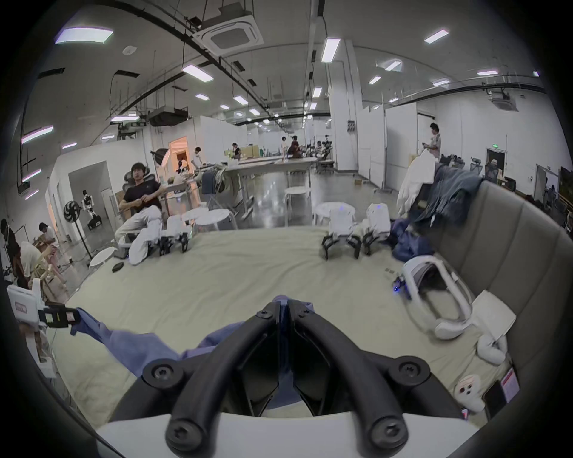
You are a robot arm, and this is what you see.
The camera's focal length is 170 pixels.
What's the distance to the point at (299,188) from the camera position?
~190.5cm.
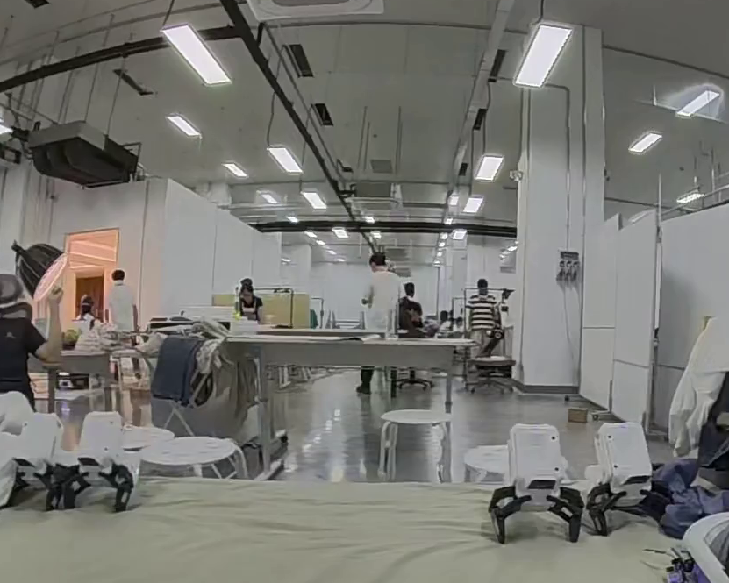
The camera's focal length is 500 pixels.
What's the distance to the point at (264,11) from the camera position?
~365.4cm.
